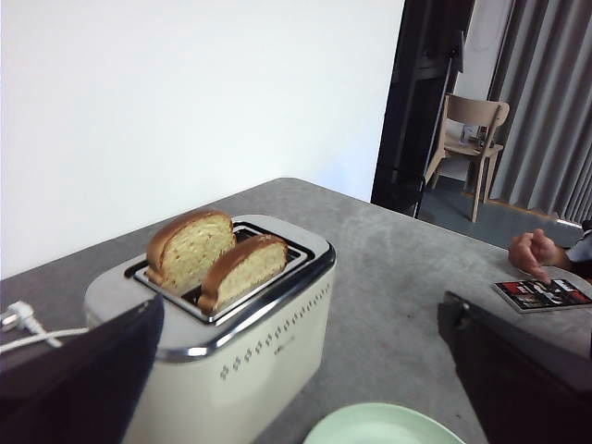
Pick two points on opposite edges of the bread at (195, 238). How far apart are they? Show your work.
Actual size ≈ 10.0 cm
Edges: (154, 283), (221, 211)
Size in the image = √((221 - 154)² + (283 - 211)²) = 98 px
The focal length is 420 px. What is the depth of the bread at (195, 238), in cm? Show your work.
Depth = focal length · actual size / size in the image = 420 · 10.0 / 98 = 42.9 cm
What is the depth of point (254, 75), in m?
0.976
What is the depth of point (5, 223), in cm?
64.7
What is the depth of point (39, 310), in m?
0.619
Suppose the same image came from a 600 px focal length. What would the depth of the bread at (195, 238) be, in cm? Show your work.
Depth = focal length · actual size / size in the image = 600 · 10.0 / 98 = 61.2 cm
